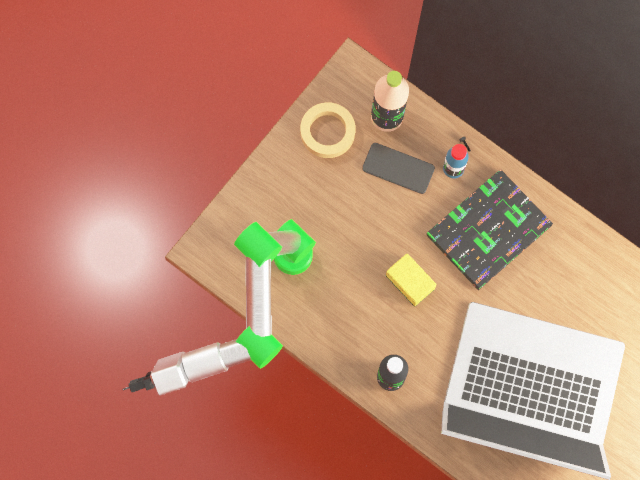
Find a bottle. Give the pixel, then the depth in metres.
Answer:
(392, 372), 3.182 metres

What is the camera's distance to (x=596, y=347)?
10.869ft

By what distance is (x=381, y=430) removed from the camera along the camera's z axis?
13.846 ft

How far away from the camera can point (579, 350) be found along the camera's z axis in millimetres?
3310

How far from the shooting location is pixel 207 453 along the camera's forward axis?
4.19m

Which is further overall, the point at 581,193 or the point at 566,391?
the point at 581,193

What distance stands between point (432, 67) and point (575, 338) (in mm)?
1196

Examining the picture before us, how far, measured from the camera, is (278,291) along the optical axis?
3340mm

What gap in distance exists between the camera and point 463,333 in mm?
3314

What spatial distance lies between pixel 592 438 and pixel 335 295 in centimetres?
58.8

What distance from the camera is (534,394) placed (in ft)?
10.77

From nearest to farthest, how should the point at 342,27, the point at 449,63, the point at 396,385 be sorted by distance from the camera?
1. the point at 396,385
2. the point at 449,63
3. the point at 342,27

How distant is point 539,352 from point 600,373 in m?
0.13

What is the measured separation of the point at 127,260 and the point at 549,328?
1.41 metres

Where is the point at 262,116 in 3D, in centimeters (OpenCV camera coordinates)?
(-15.6, -33.5, 444.9)

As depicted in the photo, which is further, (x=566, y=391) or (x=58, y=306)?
(x=58, y=306)

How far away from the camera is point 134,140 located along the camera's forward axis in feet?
14.50

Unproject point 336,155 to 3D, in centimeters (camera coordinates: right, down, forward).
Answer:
(3.4, -17.6, 341.5)
